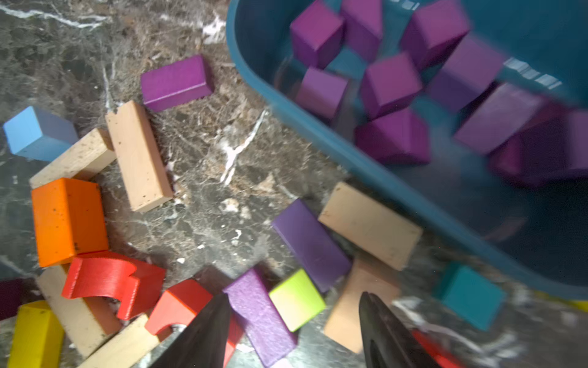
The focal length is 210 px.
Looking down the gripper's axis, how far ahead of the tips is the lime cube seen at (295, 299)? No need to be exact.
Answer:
4 centimetres.
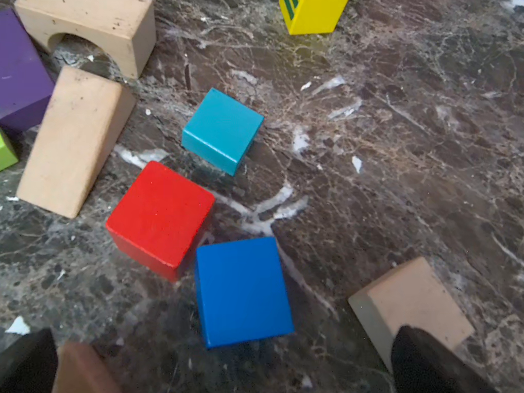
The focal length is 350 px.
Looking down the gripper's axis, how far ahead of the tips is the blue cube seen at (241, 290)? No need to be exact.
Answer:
2 centimetres.
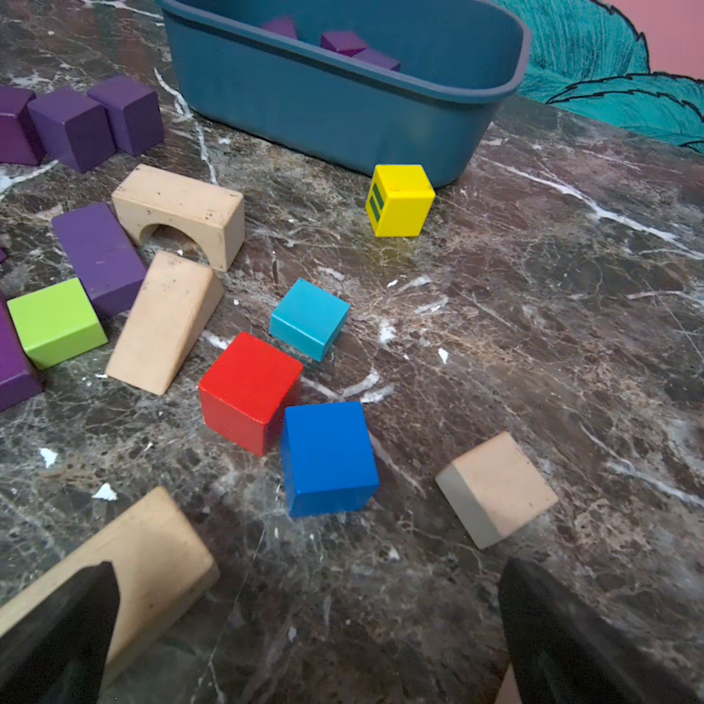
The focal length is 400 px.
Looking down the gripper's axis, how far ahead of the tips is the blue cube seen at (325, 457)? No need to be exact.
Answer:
4 centimetres.
